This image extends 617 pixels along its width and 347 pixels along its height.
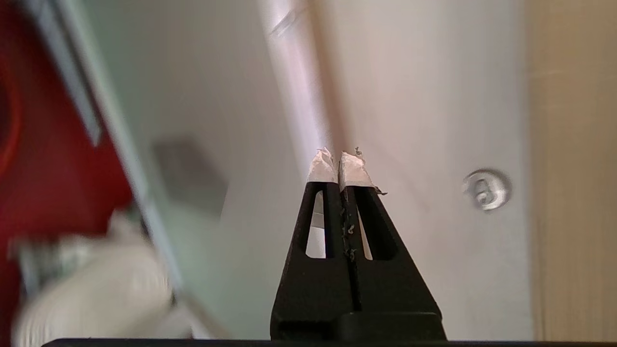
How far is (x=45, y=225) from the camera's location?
0.63 meters

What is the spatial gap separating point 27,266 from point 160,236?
0.21 m

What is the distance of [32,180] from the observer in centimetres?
62.0

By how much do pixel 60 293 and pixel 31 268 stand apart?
0.07m

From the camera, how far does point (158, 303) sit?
0.68 metres

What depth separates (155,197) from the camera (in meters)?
0.64

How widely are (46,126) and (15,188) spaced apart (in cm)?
13.4

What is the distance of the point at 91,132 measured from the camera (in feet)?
2.28

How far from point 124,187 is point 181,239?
242 millimetres

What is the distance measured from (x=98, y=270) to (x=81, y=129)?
313mm

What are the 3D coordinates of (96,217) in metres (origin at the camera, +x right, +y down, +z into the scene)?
(-0.490, 0.099, 0.706)

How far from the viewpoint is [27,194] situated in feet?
2.02

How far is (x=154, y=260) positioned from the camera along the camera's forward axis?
673mm

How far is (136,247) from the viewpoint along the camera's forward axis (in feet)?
2.13

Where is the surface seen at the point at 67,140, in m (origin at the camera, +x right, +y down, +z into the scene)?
(-0.524, -0.074, 0.665)

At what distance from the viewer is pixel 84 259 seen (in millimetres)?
588

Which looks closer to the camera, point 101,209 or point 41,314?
point 41,314

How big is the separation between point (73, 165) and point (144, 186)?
19.2cm

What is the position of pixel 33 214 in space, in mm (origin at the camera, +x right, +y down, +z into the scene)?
(-558, 82, 620)
